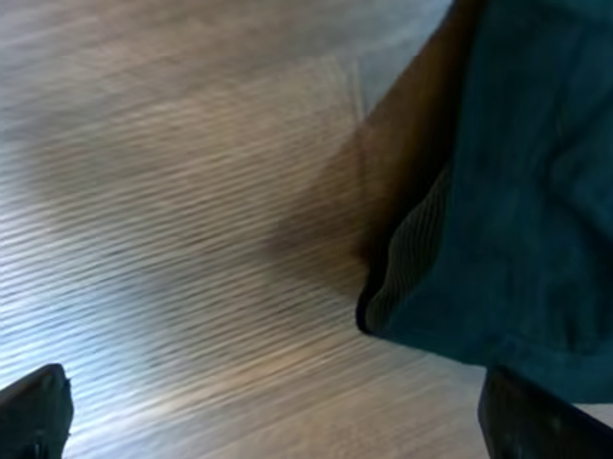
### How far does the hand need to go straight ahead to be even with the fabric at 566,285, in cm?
Roughly 8.5 cm.

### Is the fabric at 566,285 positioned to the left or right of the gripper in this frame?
Right.

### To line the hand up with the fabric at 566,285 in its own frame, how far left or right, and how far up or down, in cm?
Right: 11.6 cm, down: 3.2 cm.

